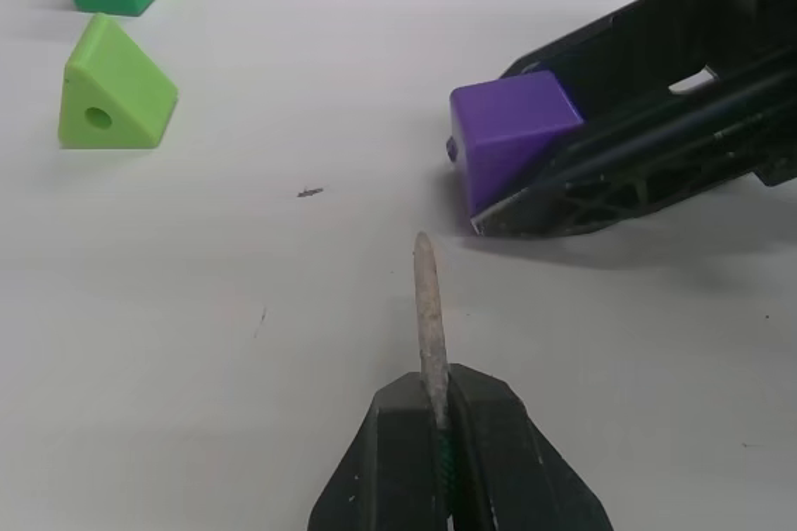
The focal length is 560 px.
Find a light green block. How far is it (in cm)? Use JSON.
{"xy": [111, 92], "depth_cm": 16.4}
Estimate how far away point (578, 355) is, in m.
0.128
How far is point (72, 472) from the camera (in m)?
0.114
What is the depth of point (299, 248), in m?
0.149
